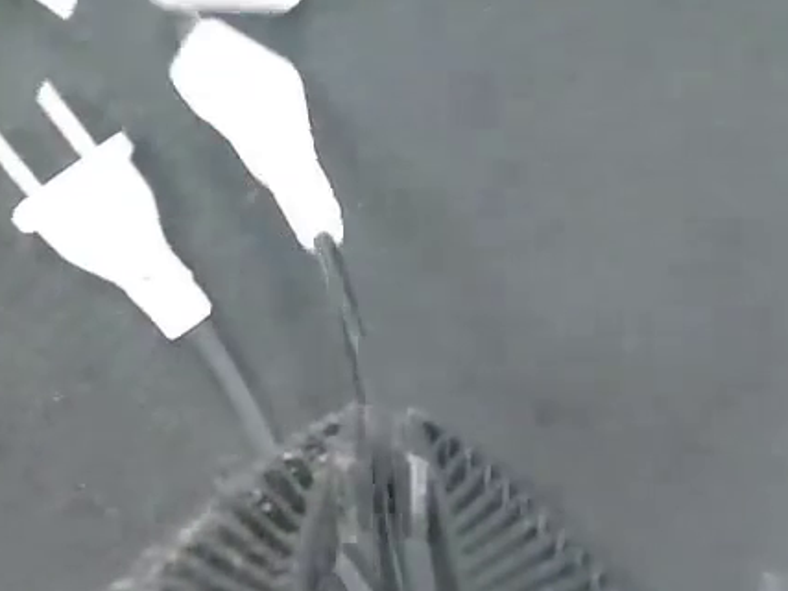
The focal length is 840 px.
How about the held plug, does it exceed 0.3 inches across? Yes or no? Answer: yes
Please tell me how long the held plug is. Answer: roughly 1.9 inches
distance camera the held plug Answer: roughly 7.1 inches
